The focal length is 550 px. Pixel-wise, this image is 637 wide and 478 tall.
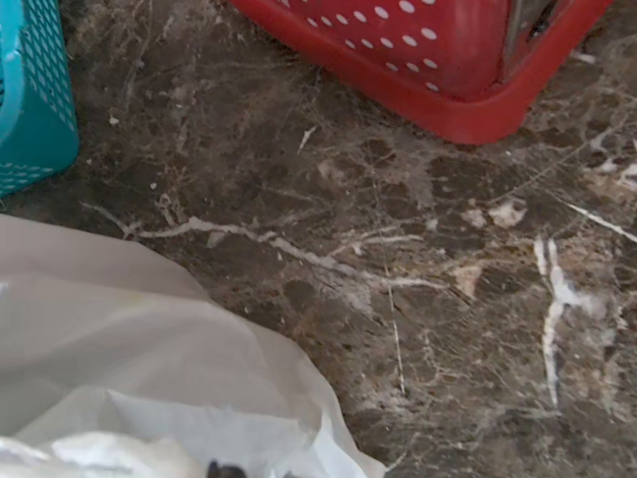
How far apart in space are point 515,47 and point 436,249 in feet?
0.334

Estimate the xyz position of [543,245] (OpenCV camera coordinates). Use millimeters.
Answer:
(103, 1, 294)

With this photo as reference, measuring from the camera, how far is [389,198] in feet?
1.019

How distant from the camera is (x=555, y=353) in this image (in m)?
0.286

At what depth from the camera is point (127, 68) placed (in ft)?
1.176

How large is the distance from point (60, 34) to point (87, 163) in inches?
3.72

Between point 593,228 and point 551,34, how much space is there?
88 millimetres

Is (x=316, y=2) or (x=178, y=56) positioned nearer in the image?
(x=316, y=2)

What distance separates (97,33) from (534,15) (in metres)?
0.285

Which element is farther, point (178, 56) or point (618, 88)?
point (178, 56)

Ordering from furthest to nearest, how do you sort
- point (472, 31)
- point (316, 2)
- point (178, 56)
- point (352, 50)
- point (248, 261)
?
point (178, 56) → point (248, 261) → point (352, 50) → point (316, 2) → point (472, 31)

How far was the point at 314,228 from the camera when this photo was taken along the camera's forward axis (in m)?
0.315

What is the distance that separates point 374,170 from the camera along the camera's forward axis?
0.314 meters

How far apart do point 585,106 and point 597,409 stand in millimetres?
133

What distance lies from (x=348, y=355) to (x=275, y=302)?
0.046 meters

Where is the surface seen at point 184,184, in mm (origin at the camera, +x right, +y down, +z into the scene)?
(-85, -33, 335)

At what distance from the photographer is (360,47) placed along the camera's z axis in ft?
0.893

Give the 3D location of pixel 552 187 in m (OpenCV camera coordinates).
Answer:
(0.110, -0.026, 0.297)

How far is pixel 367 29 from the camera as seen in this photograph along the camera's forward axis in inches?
9.70

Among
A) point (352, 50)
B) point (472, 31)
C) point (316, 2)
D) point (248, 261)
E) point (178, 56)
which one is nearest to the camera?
point (472, 31)

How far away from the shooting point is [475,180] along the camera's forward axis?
0.996 ft

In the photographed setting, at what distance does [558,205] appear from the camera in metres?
0.295

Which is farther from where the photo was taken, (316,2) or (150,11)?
(150,11)
